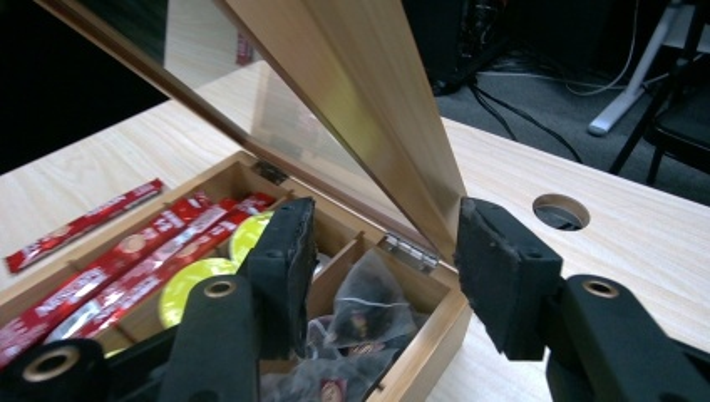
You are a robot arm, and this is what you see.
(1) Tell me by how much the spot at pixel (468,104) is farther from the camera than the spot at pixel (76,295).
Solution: roughly 149.9 cm
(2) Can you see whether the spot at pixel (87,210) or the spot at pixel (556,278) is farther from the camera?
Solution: the spot at pixel (87,210)
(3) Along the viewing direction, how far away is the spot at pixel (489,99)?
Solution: roughly 174.5 cm
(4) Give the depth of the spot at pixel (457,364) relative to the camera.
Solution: roughly 25.0 cm
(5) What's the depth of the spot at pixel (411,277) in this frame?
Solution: roughly 22.8 cm
